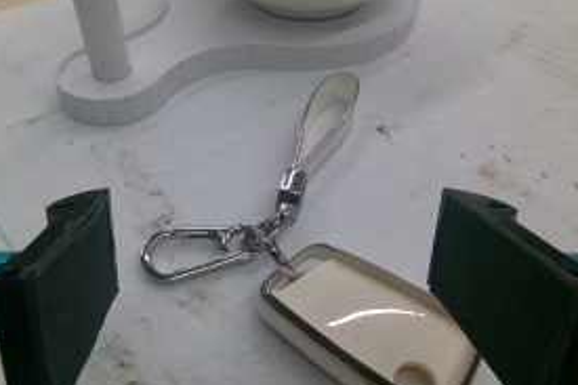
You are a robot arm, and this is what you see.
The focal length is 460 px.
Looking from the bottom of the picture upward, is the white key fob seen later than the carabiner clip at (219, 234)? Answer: no
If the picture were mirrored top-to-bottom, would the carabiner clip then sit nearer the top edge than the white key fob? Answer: no
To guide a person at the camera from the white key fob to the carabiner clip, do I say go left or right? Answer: left
